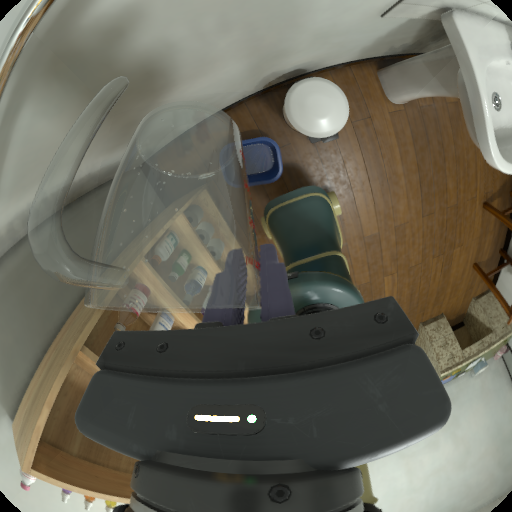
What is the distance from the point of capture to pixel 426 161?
3.039ft

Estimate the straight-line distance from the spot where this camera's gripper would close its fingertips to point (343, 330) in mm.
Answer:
104

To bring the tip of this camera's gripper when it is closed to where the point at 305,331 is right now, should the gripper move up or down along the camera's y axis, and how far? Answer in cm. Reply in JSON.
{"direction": "down", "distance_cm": 2.1}

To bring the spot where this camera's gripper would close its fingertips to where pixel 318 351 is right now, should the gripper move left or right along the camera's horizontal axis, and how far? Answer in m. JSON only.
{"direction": "right", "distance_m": 0.019}

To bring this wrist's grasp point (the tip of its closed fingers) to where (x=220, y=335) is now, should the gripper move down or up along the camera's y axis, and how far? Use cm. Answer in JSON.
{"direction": "down", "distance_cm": 2.4}

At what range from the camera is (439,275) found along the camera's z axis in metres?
1.42

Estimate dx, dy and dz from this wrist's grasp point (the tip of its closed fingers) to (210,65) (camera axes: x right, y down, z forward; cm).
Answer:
(-10.0, -42.9, 17.2)

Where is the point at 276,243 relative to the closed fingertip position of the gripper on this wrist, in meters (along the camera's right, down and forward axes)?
(0.110, -0.068, 0.949)

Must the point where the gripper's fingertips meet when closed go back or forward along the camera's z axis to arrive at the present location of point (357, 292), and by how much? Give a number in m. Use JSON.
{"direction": "forward", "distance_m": 0.335}

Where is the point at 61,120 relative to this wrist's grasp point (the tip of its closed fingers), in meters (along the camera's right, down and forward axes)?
(-0.302, -0.214, 0.021)

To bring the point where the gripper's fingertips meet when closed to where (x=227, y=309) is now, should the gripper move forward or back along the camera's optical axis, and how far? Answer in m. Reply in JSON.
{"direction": "back", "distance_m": 0.059}

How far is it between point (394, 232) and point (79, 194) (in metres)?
1.83

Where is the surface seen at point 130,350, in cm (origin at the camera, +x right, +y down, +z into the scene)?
(-4.5, 3.4, 6.1)

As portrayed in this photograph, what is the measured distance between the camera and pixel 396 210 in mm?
1160

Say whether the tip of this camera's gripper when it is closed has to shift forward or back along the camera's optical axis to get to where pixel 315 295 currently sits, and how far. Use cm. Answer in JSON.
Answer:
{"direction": "forward", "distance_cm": 32.5}

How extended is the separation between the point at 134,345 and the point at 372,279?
176.7 cm

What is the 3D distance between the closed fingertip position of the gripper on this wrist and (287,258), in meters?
0.78

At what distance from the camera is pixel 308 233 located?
93.0 cm

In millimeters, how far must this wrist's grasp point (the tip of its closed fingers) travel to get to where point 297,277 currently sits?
351

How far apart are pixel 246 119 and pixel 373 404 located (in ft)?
3.98
